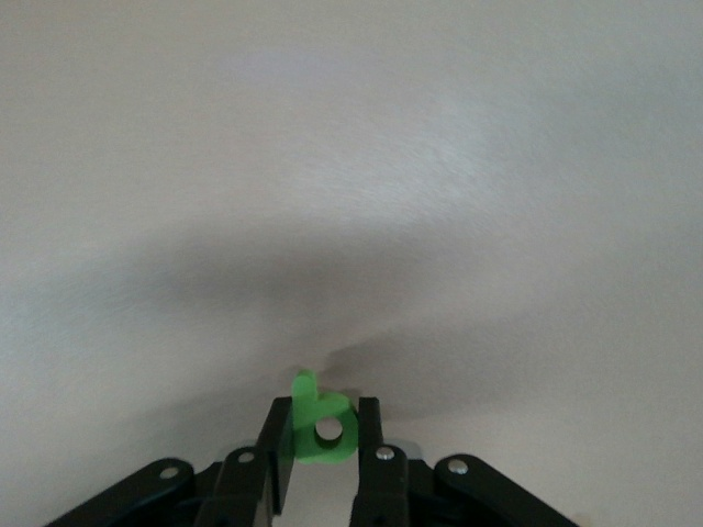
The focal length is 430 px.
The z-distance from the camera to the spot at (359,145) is 161 millimetres.
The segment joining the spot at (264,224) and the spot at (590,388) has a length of 145 millimetres.
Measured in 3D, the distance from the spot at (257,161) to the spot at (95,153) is 62 millimetres.
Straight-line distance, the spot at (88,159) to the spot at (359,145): 104 millimetres.
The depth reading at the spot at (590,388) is 169 millimetres.
